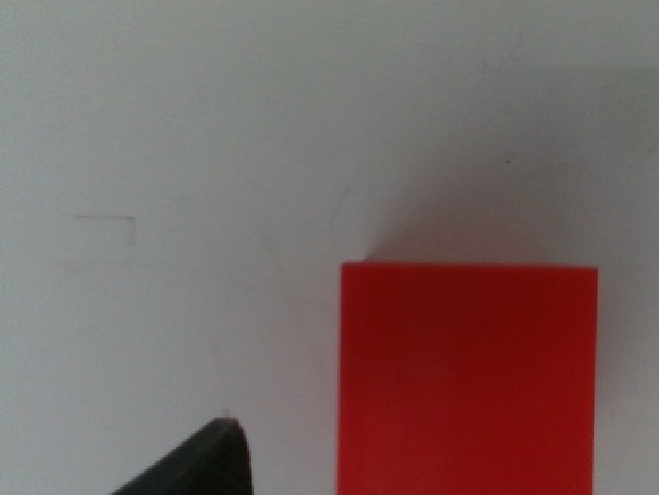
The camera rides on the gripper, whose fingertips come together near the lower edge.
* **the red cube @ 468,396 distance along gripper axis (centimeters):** 3
